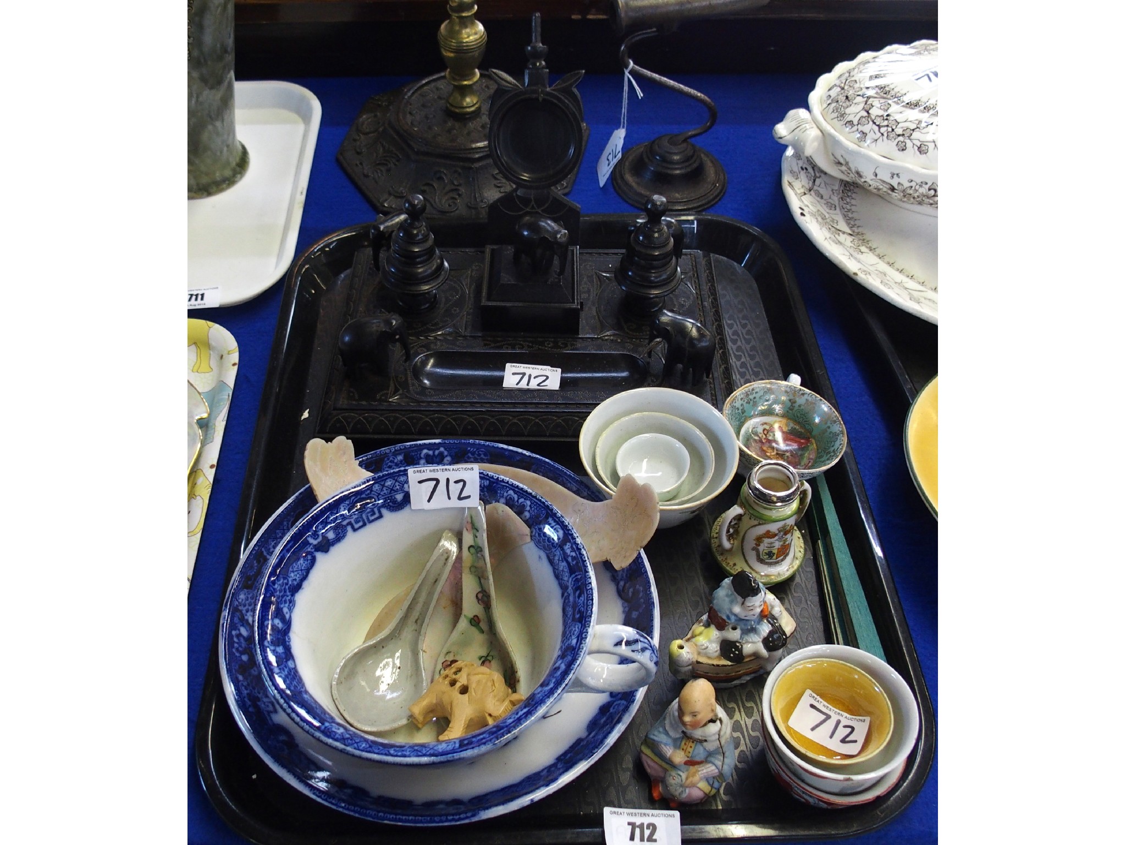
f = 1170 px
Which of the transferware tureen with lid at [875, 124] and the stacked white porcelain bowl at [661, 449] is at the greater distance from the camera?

the transferware tureen with lid

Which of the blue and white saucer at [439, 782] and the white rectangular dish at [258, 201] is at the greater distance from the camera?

the white rectangular dish

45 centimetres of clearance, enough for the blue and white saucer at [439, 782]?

yes

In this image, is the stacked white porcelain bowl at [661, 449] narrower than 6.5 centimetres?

no

